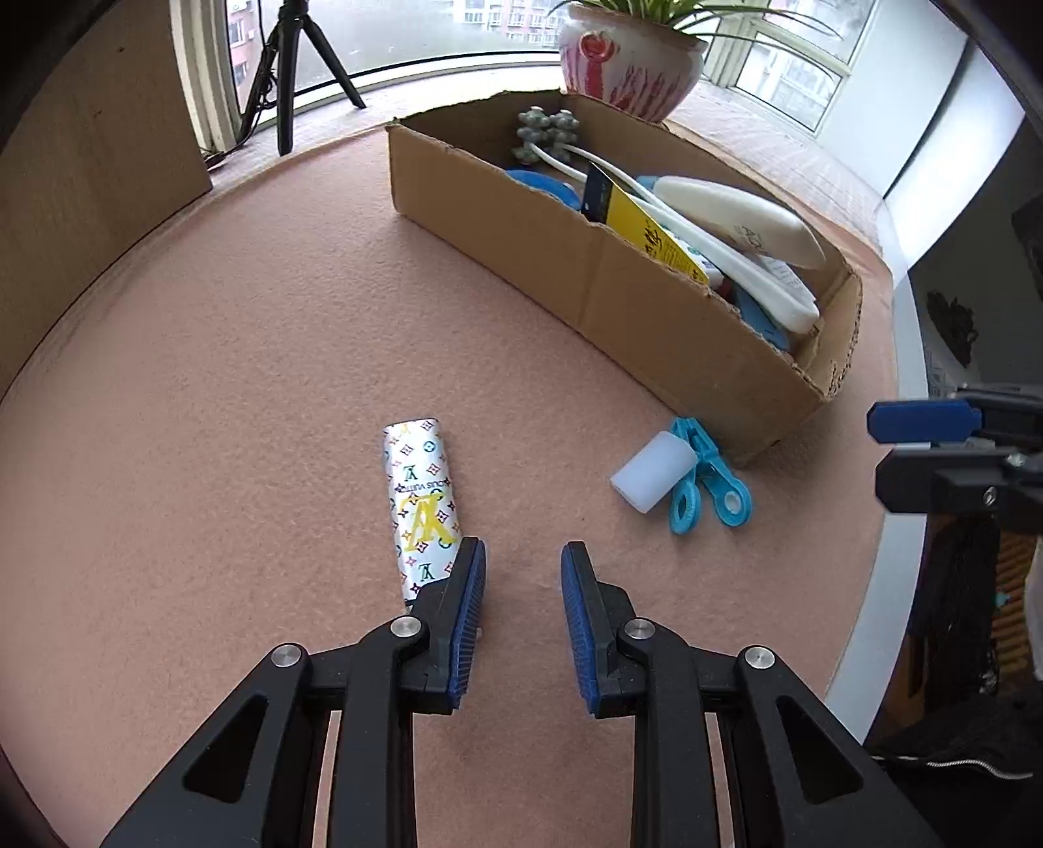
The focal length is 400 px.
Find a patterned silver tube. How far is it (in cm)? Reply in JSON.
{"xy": [420, 502], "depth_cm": 13.1}
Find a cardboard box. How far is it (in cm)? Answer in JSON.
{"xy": [587, 280], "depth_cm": 15.3}
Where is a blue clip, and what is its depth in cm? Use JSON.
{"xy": [731, 486], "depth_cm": 15.0}
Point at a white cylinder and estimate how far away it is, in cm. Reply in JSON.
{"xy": [652, 473], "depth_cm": 14.6}
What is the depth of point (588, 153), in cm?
24.0
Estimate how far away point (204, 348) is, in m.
0.162
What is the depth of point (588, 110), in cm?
23.0
